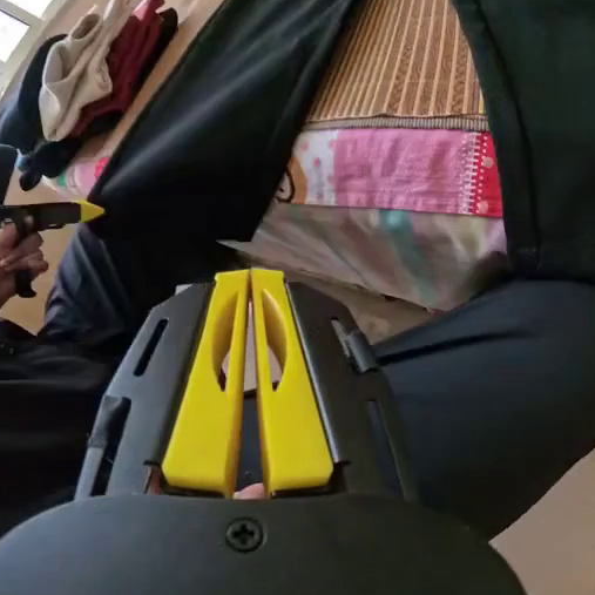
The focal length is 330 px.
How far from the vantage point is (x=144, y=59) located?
0.648 meters

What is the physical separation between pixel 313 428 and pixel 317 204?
32.2 centimetres

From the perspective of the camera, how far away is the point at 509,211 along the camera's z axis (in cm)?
23.9

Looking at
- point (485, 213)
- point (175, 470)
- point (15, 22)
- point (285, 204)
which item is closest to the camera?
point (175, 470)

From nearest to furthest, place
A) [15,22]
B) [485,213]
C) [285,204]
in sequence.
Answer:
1. [485,213]
2. [285,204]
3. [15,22]

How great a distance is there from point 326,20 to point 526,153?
12.61 inches

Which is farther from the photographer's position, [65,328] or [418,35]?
[65,328]

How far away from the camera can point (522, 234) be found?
0.238m

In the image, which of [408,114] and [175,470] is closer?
[175,470]

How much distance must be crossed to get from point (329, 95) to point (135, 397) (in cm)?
38.0

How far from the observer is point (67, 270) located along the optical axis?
55.3 centimetres

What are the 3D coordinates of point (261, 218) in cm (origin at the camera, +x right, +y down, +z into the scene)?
(-4.5, -10.0, 41.3)

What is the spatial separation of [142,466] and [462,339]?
23.7cm

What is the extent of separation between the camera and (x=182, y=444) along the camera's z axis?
6.3 cm

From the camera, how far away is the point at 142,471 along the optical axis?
0.186 feet

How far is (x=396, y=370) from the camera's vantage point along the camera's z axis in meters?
0.253

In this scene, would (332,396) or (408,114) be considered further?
(408,114)

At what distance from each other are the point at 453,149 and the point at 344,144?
110 millimetres

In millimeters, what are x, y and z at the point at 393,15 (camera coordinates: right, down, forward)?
(139, -356, 327)

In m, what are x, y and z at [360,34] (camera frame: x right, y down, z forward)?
(0.095, -0.337, 0.348)

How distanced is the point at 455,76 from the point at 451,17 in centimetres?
11.4

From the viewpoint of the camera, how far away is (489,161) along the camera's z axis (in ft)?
0.805

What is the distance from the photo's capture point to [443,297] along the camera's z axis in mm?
496
